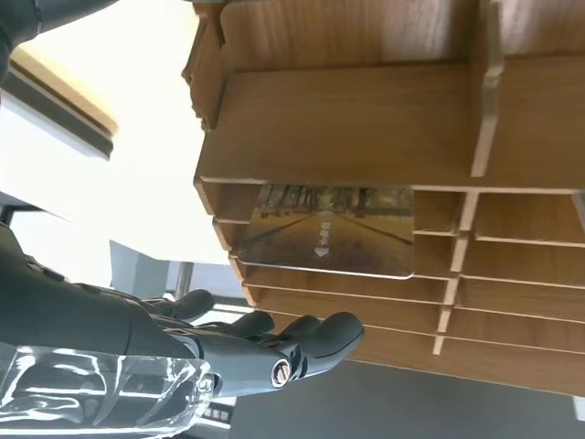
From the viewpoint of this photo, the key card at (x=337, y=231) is 5.7 inches away.
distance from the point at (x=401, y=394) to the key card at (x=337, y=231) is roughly 10.4 inches
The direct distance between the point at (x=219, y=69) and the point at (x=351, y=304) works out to 5.8 inches.
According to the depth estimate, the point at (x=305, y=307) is 9.7 inches from the camera.
